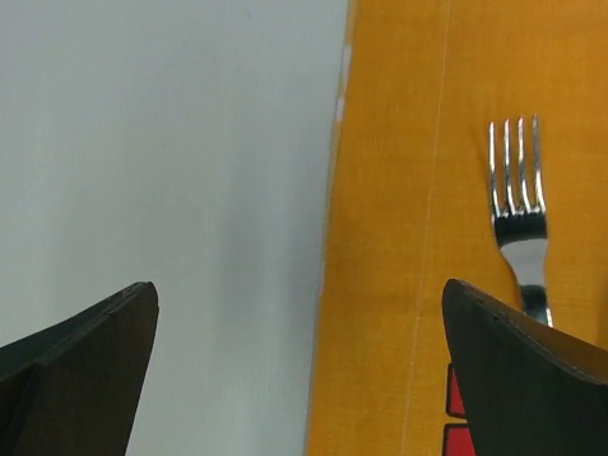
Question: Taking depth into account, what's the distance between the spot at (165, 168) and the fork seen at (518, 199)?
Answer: About 18.6 centimeters.

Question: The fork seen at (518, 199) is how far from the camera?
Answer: Around 23.6 centimeters.

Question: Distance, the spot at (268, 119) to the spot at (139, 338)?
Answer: About 16.4 centimeters, straight-line.

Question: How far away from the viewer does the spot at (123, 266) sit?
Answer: 27.9 centimeters or so.

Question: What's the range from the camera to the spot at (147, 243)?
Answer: Somewhere near 27.8 centimeters.

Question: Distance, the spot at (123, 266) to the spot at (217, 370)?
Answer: About 8.0 centimeters.

